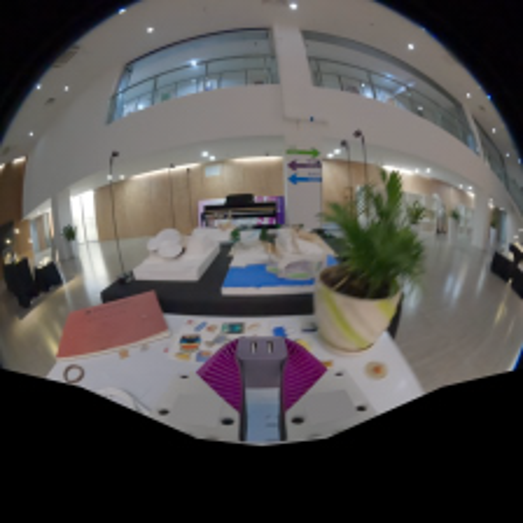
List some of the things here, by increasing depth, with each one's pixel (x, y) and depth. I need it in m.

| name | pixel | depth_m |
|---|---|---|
| potted green plant | [379, 250] | 0.280 |
| round beige coaster | [374, 370] | 0.312 |
| small colorful card | [204, 356] | 0.388 |
| small colorful card | [187, 342] | 0.426 |
| red book | [127, 323] | 0.459 |
| small colorful card | [229, 328] | 0.485 |
| blue cloth | [253, 276] | 0.757 |
| black microphone stand | [127, 276] | 0.821 |
| white pillow | [169, 248] | 0.885 |
| directional arrow sign | [295, 178] | 3.246 |
| potted green plant | [416, 211] | 3.609 |

